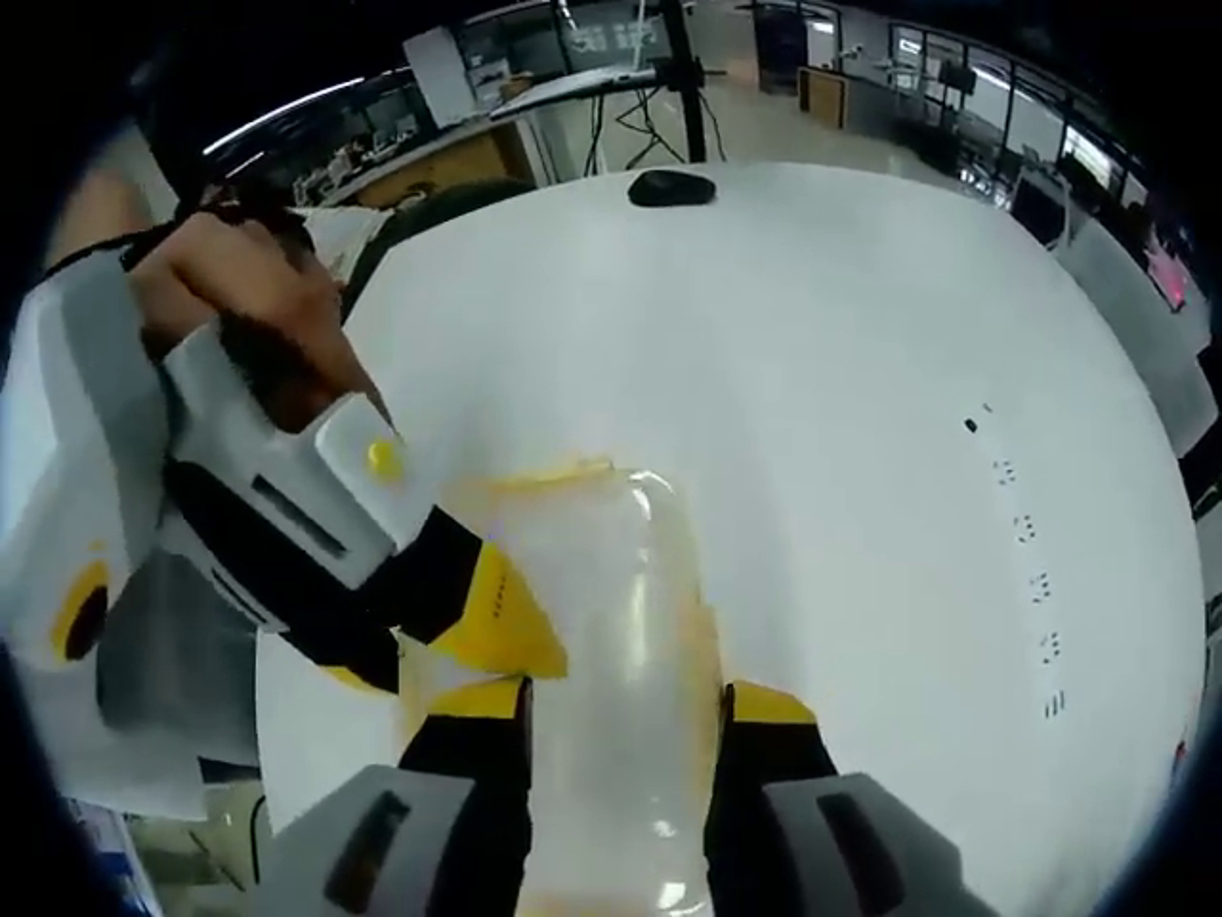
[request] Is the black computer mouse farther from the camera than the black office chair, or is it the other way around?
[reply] the black office chair
